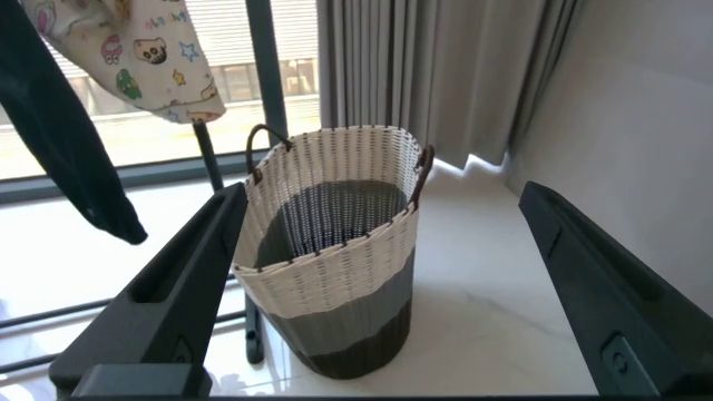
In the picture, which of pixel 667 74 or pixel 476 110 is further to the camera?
pixel 476 110

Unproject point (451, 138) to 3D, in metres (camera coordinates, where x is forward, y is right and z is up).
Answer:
(1.716, 0.465, 0.300)

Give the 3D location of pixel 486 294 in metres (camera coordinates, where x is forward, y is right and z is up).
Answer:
(1.150, 0.423, -0.300)

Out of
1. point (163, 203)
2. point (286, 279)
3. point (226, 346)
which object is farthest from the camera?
point (163, 203)

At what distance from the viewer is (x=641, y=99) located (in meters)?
1.165

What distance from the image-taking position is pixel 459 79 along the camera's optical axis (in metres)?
1.574

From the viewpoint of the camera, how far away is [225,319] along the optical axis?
1.050 metres

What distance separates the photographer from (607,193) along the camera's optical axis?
1286mm

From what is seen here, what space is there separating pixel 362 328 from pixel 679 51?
4.013ft

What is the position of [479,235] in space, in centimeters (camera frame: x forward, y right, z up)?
(139.0, 48.5, -13.3)

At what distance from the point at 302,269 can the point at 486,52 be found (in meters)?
1.297

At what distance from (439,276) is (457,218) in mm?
343

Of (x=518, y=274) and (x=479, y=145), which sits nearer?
(x=518, y=274)

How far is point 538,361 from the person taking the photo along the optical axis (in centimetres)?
95.9

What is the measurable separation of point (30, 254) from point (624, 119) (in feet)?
6.807

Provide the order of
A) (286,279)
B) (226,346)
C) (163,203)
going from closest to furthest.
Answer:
(286,279), (226,346), (163,203)

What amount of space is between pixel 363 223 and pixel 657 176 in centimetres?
94.7

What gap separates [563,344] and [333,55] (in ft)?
4.181

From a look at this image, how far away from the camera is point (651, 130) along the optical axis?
1138mm

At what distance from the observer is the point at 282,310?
75.2 cm

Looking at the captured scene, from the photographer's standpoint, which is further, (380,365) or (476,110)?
(476,110)

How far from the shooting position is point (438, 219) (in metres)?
1.461

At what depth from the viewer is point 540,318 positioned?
1.077 metres
